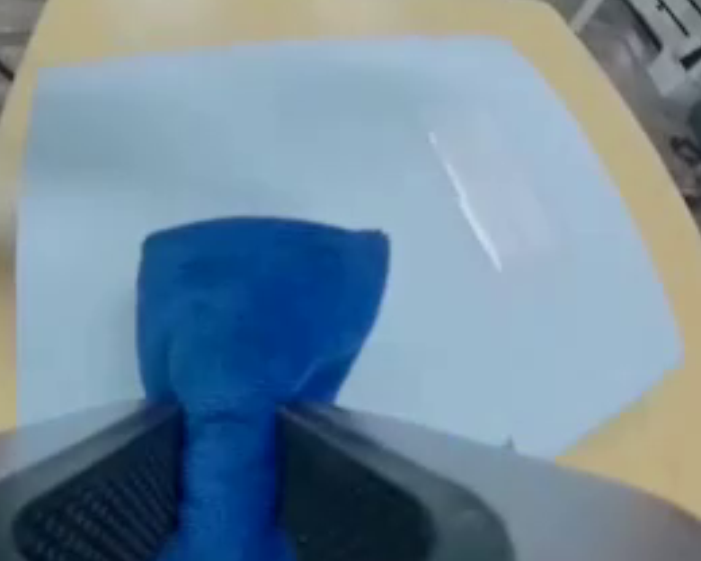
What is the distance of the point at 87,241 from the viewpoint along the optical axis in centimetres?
14.6

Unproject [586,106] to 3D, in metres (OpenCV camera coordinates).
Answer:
(0.263, -0.173, 0.407)

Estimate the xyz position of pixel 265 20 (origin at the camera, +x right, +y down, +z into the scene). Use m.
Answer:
(-0.068, -0.238, 0.320)

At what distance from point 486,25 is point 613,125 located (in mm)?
176

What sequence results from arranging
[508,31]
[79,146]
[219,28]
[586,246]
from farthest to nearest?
[508,31], [219,28], [586,246], [79,146]

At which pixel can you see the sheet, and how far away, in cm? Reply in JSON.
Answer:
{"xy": [314, 182], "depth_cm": 19.0}

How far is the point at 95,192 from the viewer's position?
15.3cm

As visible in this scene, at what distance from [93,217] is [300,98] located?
125 mm

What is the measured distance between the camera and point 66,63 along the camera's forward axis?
0.243 meters

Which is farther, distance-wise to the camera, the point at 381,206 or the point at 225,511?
the point at 381,206

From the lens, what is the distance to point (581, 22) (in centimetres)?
204.9

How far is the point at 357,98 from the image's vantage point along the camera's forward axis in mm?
217

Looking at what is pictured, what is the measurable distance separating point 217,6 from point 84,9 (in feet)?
0.422

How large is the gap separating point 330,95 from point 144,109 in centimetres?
10.2

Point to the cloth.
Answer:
(241, 343)

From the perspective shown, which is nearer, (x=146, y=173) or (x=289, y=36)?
(x=146, y=173)

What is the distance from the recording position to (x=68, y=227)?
0.145 meters

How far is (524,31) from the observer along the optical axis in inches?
16.96

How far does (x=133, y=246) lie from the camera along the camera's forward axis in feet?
0.500
